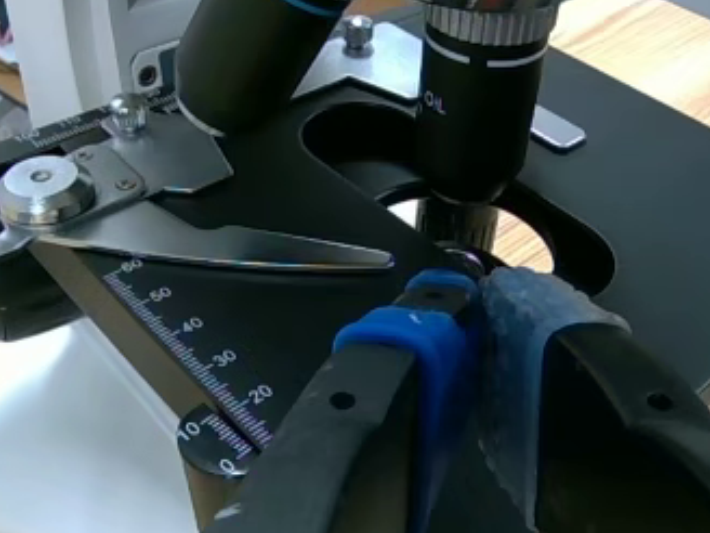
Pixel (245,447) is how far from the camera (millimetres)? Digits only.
129
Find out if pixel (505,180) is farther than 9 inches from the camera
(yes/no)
no
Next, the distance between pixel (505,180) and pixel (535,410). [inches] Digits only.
2.6
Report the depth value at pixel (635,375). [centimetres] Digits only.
9.5
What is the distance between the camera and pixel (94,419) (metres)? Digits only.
0.284
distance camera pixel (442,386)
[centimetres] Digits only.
10.9
